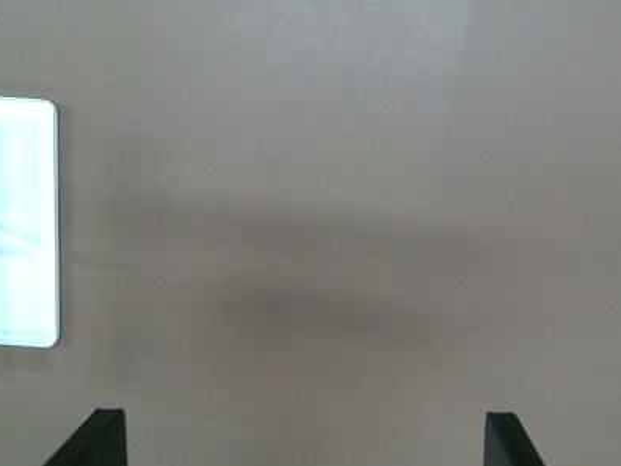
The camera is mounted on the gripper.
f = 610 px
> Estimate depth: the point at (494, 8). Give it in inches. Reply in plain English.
The range from the camera to the point at (494, 8) is 20.6 in.
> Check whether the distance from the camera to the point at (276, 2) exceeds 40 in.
No.
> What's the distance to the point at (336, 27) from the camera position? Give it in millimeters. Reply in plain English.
From the lens, the point at (336, 27) is about 534 mm away.
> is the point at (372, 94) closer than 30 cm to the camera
No.
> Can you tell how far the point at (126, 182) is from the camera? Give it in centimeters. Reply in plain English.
From the lens, the point at (126, 182) is about 57.8 cm away.
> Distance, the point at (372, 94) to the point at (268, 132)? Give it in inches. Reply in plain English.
The direct distance between the point at (372, 94) and the point at (268, 132) works out to 4.0 in.
